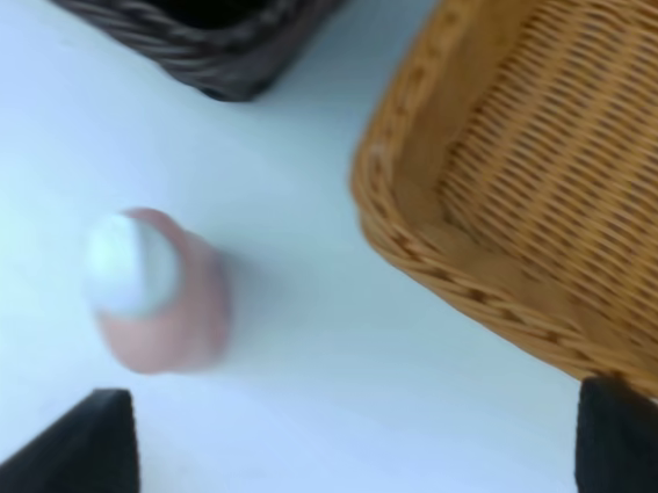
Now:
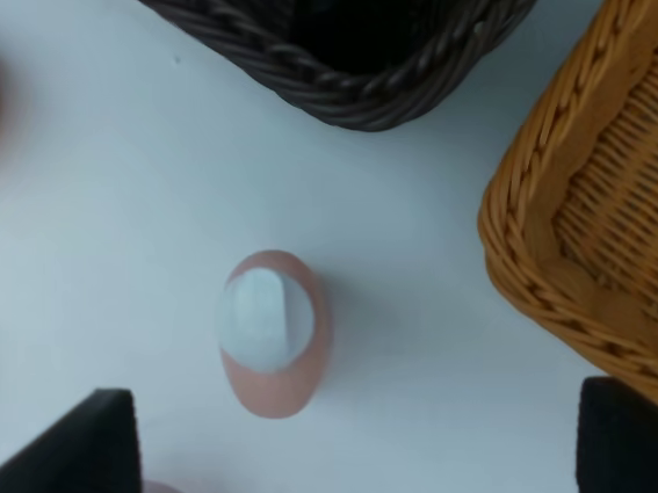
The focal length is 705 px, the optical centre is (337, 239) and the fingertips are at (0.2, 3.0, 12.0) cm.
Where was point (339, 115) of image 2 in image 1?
[194, 69]
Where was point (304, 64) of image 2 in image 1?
[156, 20]
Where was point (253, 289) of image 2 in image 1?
[110, 235]
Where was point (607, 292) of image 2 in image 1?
[488, 254]
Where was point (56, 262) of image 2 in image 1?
out of view
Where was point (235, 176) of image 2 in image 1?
[127, 152]
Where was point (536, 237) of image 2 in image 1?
[412, 200]
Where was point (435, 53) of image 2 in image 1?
[283, 8]
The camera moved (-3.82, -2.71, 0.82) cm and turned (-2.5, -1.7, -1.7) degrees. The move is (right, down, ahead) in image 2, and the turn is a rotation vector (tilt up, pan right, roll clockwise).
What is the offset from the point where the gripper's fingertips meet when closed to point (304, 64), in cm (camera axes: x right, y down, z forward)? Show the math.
Same point in image 1: (156, 20)
Lens distortion: small
Corrected for the turn = (156, 20) rotated by (2.5, 1.7, 1.7) degrees = (183, -18)
Disparity in x = 183 − 304 = -121 px
Pixels from centre = 183 − 337 = -154 px
Depth = (focal length × move right − pixels from centre × move ahead) / disparity = (705 × (-3.82) − (-154) × 0.82) / (-121) = (-2693.1 − (-126.28)) / (-121) = -2566.82 / (-121) = 21.2 cm
Right of the camera = (x − centre x) × depth / focal length = (304 − 337) × 21.2 / 705 = -1.0 cm
Down from the camera = (y − centre y) × depth / focal length = (64 − 239) × 21.2 / 705 = -5.3 cm
Offset = (right, down, depth) − fingertips = (-1.0, -5.3, 21.2) − (0.2, 3.0, 12.0) = (-1.2, -8.3, 9.2) cm
Between the fingers? no
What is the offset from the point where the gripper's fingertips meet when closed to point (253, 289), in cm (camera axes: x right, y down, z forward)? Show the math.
Same point in image 1: (110, 235)
Lens distortion: small
Corrected for the turn = (110, 235) rotated by (2.5, 1.7, 1.7) degrees = (133, 198)
Disparity in x = 133 − 253 = -120 px
Pixels from centre = 133 − 337 = -204 px
Depth = (focal length × move right − pixels from centre × move ahead) / disparity = (705 × (-3.82) − (-204) × 0.82) / (-120) = (-2693.1 − (-167.28)) / (-120) = -2525.82 / (-120) = 21.0 cm
Right of the camera = (x − centre x) × depth / focal length = (253 − 337) × 21.0 / 705 = -2.5 cm
Down from the camera = (y − centre y) × depth / focal length = (289 − 239) × 21.0 / 705 = 1.5 cm
Offset = (right, down, depth) − fingertips = (-2.5, 1.5, 21.0) − (0.2, 3.0, 12.0) = (-2.7, -1.5, 9.0) cm
Between the fingers? no
